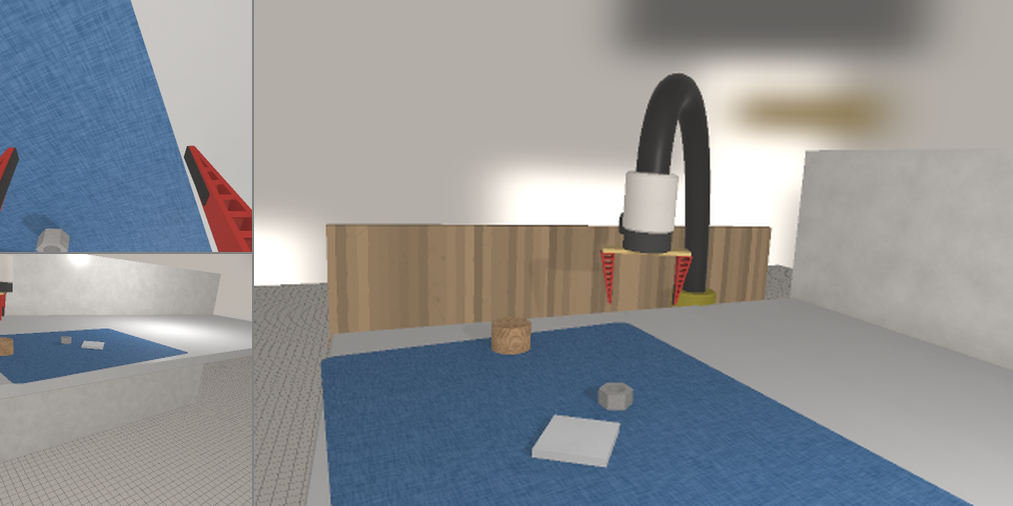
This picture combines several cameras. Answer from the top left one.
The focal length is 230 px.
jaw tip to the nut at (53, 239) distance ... 19.1 centimeters
